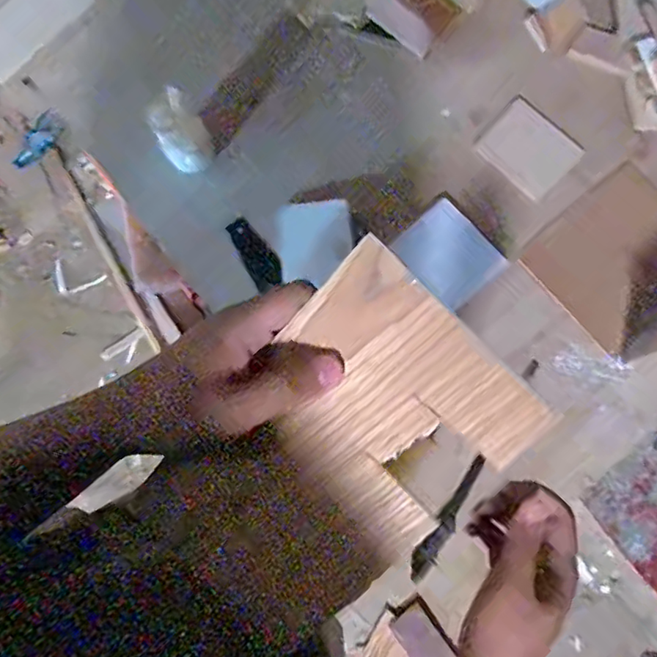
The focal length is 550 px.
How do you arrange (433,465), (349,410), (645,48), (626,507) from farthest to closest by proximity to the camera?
(626,507), (645,48), (433,465), (349,410)

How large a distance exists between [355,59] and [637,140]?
411mm

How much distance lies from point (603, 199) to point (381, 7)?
0.417m

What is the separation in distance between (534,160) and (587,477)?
448mm

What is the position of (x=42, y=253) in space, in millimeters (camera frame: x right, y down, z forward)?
(-824, -217, 1612)

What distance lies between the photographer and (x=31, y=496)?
329 mm

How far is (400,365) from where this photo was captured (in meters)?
0.279

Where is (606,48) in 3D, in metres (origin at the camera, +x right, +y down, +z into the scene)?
(0.411, -0.412, 0.805)

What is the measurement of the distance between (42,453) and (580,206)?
0.745m

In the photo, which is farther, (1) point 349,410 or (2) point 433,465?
(2) point 433,465

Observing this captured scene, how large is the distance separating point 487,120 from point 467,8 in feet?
0.573

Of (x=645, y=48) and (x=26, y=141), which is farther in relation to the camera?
(x=26, y=141)

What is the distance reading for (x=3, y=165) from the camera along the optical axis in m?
1.595

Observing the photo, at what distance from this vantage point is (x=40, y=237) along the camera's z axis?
1608mm

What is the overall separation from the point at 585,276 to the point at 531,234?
9.7 centimetres

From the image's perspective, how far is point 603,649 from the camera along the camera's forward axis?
4.264ft

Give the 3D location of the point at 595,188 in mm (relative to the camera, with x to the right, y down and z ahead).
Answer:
(382, -199, 778)

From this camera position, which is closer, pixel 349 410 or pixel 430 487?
pixel 349 410

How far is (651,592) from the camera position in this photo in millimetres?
1222

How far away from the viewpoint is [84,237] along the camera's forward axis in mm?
1640

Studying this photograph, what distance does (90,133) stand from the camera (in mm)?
1590

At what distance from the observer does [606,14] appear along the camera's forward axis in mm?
823

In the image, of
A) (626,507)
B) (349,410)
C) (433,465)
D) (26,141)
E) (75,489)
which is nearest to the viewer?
(349,410)
